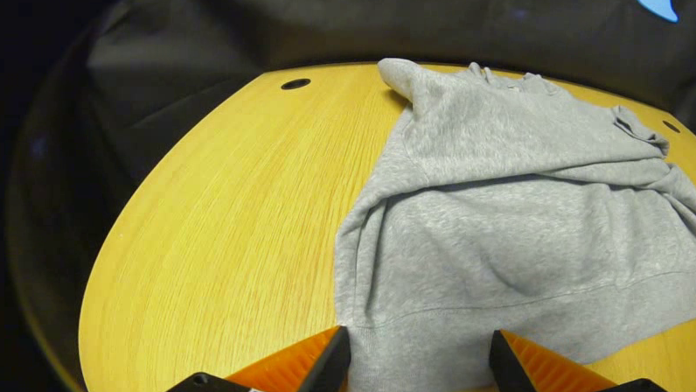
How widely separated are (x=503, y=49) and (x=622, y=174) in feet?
1.30

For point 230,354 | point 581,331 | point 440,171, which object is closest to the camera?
point 581,331

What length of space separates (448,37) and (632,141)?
38.7cm

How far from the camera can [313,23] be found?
464mm

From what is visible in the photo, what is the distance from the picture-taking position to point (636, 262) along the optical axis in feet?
0.37

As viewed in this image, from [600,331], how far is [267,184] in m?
0.29

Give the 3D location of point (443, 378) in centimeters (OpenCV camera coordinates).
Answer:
(4.3, 10.7, 10.9)

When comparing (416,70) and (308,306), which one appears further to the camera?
(416,70)

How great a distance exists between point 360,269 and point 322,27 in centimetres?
53.8

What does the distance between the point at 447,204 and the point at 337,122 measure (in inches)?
7.61

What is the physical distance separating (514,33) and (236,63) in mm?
580

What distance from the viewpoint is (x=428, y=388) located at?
107mm

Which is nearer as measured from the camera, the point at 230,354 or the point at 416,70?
the point at 230,354

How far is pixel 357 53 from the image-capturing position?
50.7cm

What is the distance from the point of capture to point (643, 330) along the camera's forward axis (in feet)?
0.26

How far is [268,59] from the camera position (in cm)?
54.6

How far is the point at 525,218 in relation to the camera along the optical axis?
0.17 meters

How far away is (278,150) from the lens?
0.30 metres

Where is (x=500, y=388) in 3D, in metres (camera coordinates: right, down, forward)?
(0.065, 0.103, 0.087)

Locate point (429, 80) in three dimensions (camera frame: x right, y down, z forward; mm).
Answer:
(74, -135, 254)

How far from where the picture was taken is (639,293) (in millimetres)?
97

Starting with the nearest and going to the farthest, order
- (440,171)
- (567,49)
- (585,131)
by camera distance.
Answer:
(440,171) < (585,131) < (567,49)

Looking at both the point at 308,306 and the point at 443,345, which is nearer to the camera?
the point at 443,345
